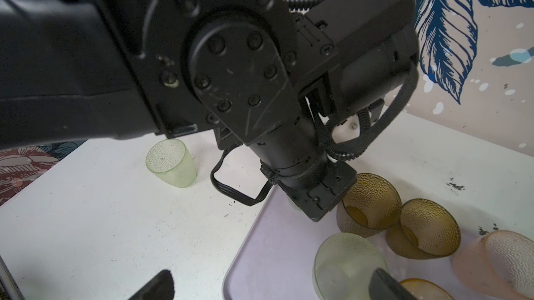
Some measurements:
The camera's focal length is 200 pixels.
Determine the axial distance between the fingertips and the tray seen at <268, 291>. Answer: 0.131 metres
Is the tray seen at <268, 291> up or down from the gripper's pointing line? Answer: down
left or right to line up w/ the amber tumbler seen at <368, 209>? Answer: right
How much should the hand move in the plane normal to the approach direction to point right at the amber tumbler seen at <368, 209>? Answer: 0.166 metres right and 0.127 metres down
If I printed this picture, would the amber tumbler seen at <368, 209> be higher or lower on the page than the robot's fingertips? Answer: higher
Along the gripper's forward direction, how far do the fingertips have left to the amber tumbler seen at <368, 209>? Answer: 0.206 metres
